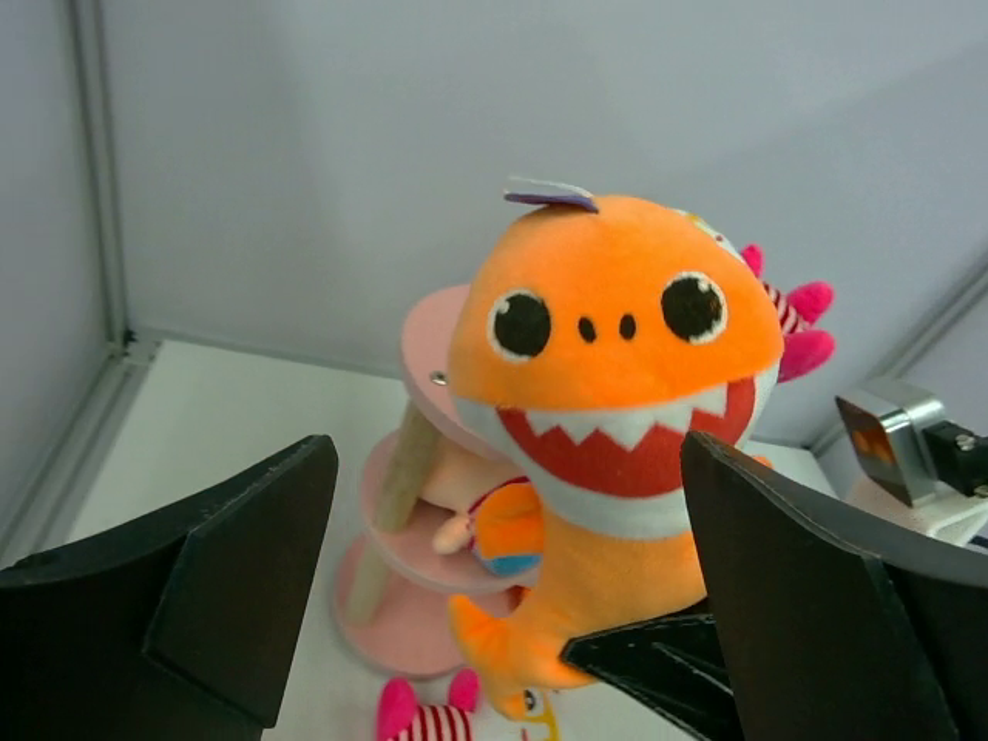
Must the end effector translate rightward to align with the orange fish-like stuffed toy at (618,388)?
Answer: yes
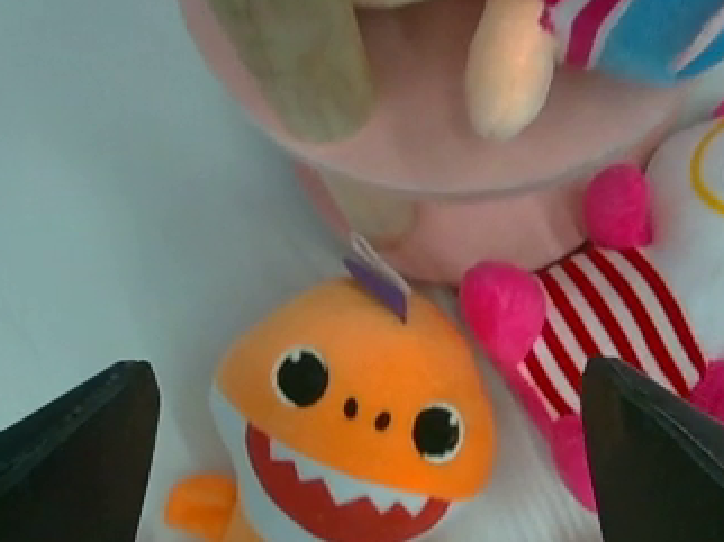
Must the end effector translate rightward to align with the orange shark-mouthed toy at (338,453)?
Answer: no
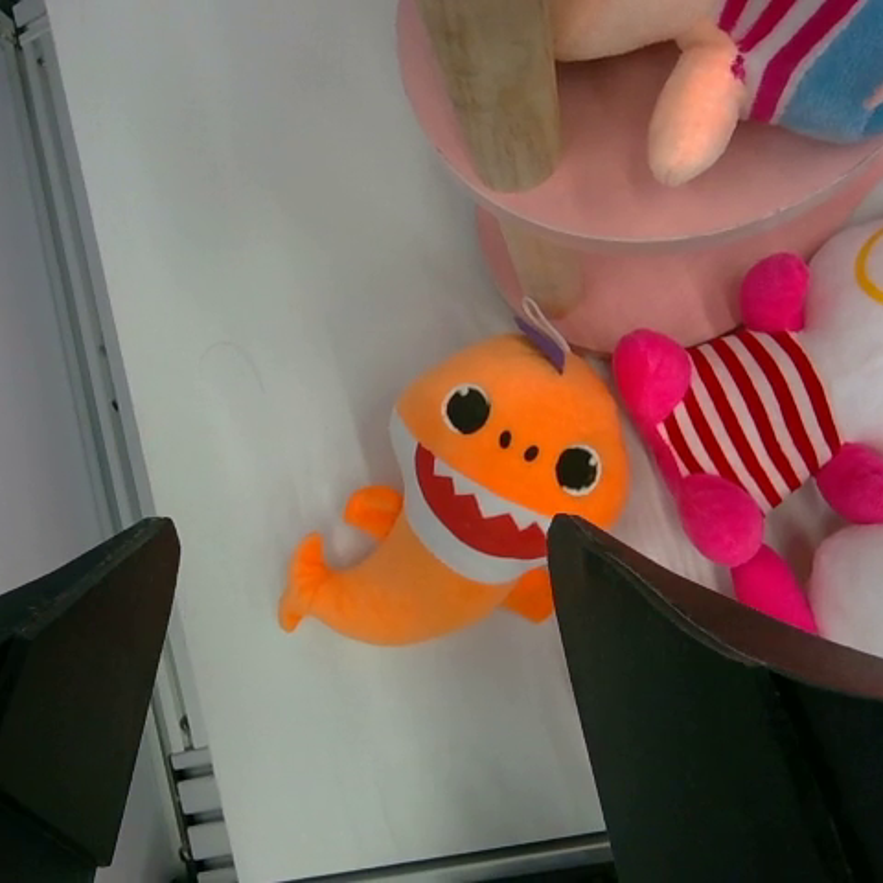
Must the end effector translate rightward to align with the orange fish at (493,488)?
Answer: yes
